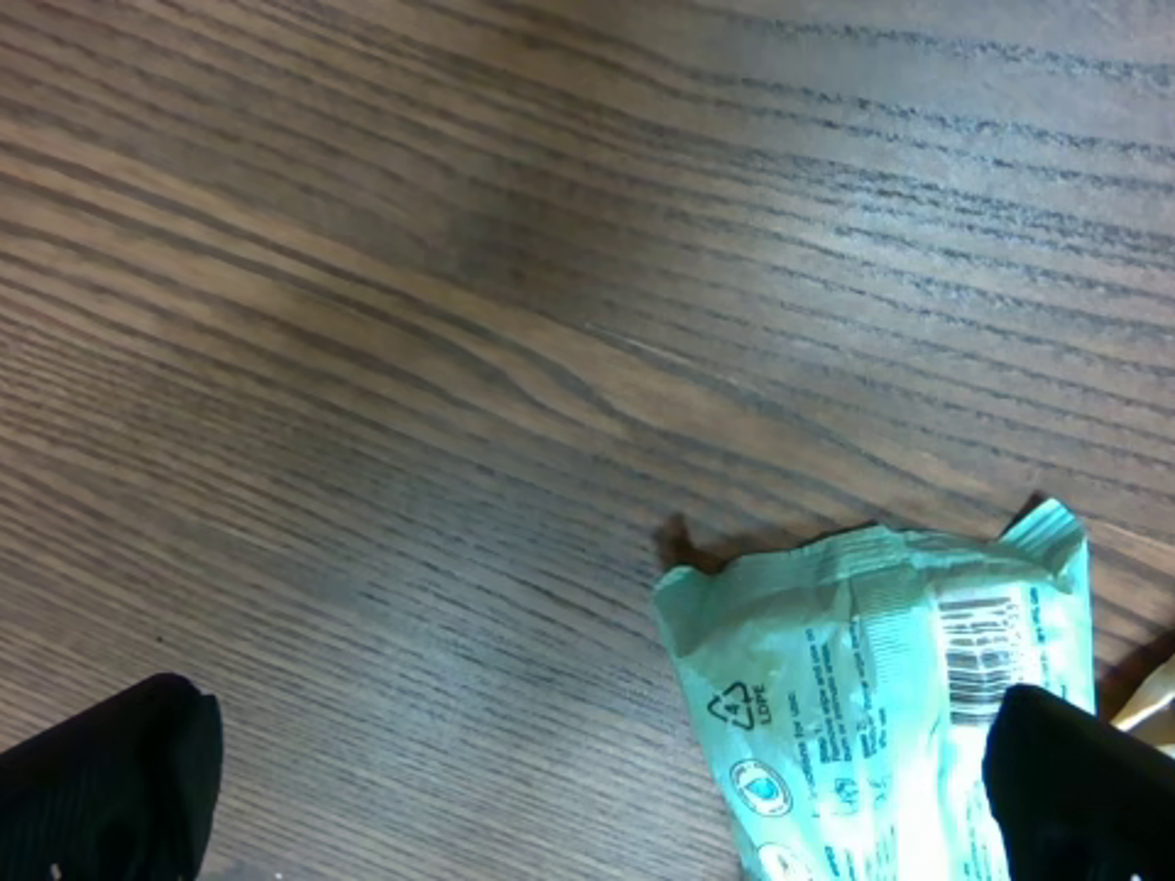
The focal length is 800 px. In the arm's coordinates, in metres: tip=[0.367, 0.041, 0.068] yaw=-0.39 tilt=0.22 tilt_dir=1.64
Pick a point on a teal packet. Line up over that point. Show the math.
Teal packet: pixel (855, 644)
Going straight down, the gripper lands at: (617, 513)
Gap right in the picture ≈ 0.045 m
Gap up in the picture ≈ -0.016 m
Picture right, in the arm's axes = (cos(yaw), sin(yaw)) = (cos(-0.39), sin(-0.39)) = (0.925, -0.380)
Picture up, in the arm's axes = (-sin(yaw), cos(yaw)) = (0.380, 0.925)
Move = gap right * picture right + gap up * picture up = 0.045 * (0.925, -0.380) + (-0.016) * (0.380, 0.925) = (0.036, -0.032) m
Target = tip + move = (0.367, 0.041) + (0.036, -0.032) = (0.403, 0.009) m
Distance to move = sqrt(0.036^2 + (-0.032)^2) = 0.048 m
Lined up before moving (within 0.02 m)? 0.048 >= 0.02, so no
